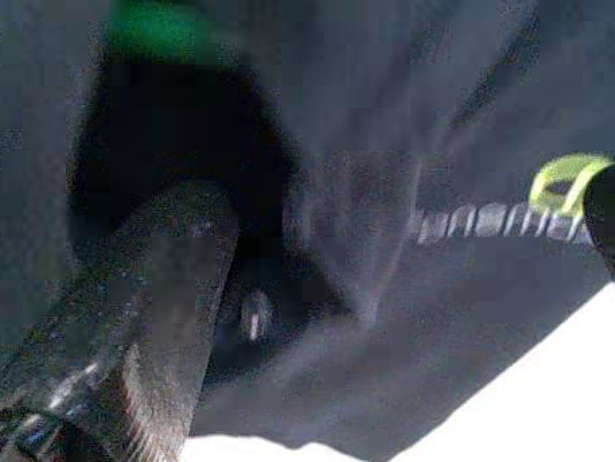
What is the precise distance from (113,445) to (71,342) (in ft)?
0.039

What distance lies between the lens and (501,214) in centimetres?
19.0

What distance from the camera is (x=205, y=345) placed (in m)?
0.081

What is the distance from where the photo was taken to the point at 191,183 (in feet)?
0.278

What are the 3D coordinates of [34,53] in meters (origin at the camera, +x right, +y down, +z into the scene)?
(-0.035, -0.023, 0.070)

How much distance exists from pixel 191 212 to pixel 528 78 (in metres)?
0.094

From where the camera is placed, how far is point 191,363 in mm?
76

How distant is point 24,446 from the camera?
0.182ft

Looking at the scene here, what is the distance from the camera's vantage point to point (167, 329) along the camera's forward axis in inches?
2.71

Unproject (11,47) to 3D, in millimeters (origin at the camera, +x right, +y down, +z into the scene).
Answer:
(-38, -23, 69)

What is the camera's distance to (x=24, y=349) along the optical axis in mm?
62

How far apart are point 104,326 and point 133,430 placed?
0.012 m

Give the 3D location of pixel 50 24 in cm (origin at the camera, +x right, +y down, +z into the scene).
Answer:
(-3.3, -2.6, 6.9)

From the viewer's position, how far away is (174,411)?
0.071 meters

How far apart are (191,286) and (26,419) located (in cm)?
2.7

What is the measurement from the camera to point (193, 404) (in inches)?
3.08
